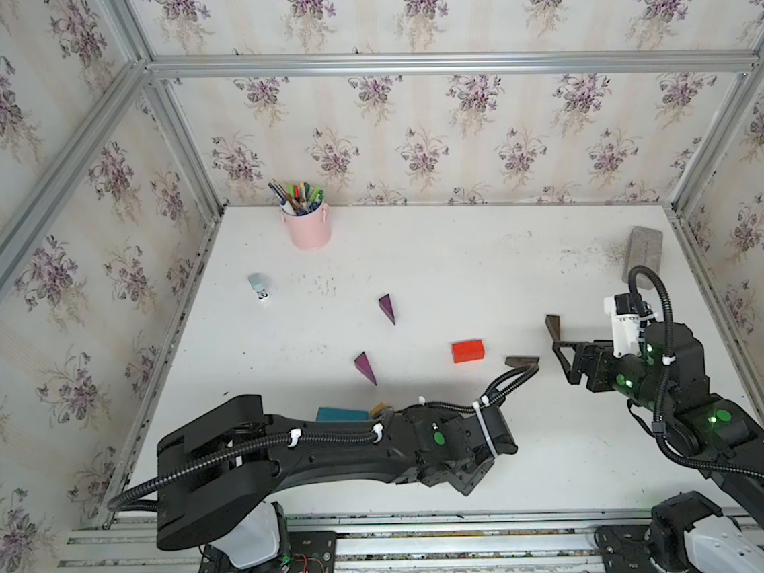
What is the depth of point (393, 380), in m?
0.93
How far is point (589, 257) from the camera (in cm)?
113.1
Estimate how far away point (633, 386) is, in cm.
66.4
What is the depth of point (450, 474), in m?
0.59
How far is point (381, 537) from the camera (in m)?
0.77
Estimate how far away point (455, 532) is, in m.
0.78
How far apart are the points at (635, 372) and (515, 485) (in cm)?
30.0
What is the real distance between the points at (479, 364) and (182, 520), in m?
0.61
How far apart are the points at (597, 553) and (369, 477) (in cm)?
45.1
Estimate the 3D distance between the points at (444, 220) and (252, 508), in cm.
85.4
